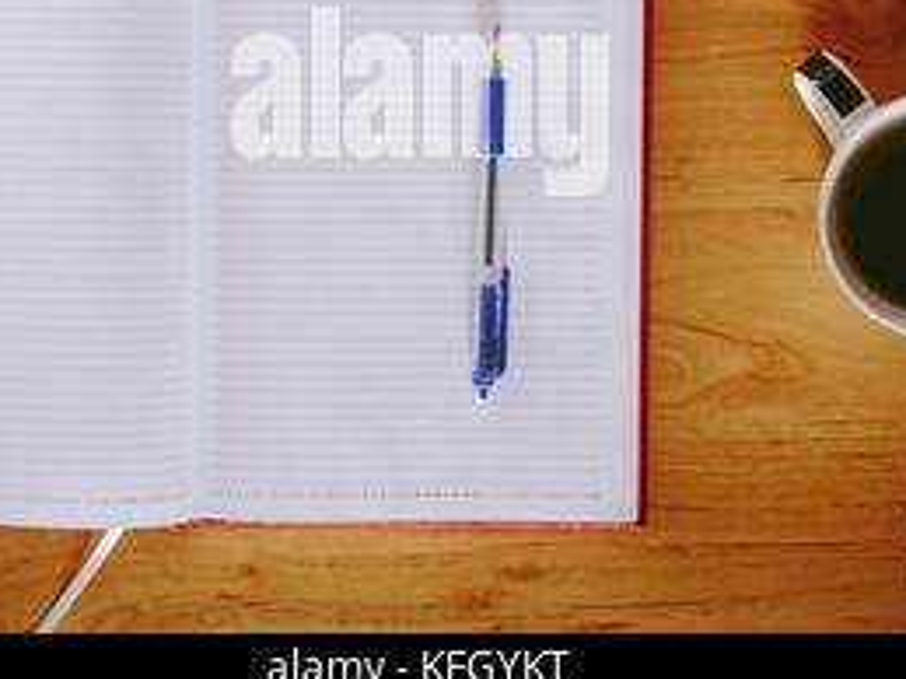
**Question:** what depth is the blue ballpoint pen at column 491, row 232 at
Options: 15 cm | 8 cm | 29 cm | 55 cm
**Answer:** 55 cm

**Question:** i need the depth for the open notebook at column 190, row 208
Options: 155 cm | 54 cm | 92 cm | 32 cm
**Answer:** 54 cm

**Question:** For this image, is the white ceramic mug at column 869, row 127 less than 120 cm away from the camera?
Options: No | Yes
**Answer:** Yes

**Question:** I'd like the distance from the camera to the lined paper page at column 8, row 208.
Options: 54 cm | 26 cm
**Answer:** 54 cm

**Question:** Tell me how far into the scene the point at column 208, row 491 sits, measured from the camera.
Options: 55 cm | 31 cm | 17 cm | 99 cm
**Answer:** 55 cm

